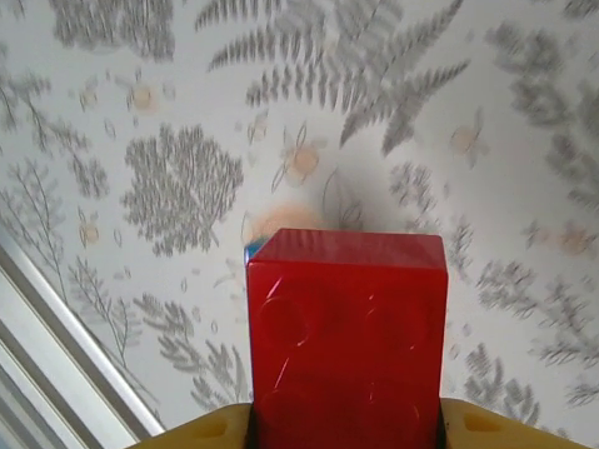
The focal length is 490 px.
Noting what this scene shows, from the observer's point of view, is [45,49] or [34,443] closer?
[45,49]

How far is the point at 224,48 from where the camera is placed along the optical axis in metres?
0.218

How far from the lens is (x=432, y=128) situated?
0.665 ft

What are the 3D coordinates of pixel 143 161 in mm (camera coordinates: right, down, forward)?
(-73, -29, 236)

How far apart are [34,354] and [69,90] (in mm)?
141

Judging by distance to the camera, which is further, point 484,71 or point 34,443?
point 34,443

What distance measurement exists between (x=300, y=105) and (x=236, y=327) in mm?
109

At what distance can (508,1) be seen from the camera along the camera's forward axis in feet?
0.617

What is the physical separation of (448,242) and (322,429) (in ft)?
0.471

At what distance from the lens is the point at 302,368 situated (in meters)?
0.080

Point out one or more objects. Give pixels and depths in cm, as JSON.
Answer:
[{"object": "metal rail", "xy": [21, 330], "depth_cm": 26.9}, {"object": "red oblong lego brick", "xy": [347, 368], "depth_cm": 7.8}]

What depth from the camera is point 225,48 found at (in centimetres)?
21.8

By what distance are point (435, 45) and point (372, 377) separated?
0.526ft

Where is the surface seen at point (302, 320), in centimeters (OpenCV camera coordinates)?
(0.0, 1.6, 7.8)

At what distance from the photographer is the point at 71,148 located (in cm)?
24.3

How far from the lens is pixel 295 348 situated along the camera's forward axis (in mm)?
80

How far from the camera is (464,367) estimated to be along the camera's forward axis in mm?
216

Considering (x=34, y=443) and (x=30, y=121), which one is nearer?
(x=30, y=121)
